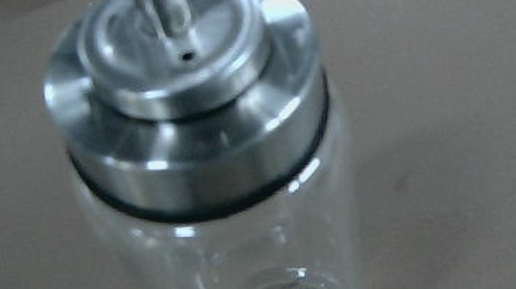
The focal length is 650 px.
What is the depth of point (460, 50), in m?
0.335
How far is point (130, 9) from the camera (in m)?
0.113
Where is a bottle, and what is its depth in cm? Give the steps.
Pixel: (198, 113)
Edge pixels: (71, 159), (325, 74)
Size in the image = sqrt((325 - 71)**2 + (159 - 74)**2) = 268 px
Actual size ~ 4.9 cm
Distance from the camera = focal length * actual size / size in the image = 650 * 4.9 / 268 = 11.9 cm
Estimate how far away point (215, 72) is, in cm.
10.9
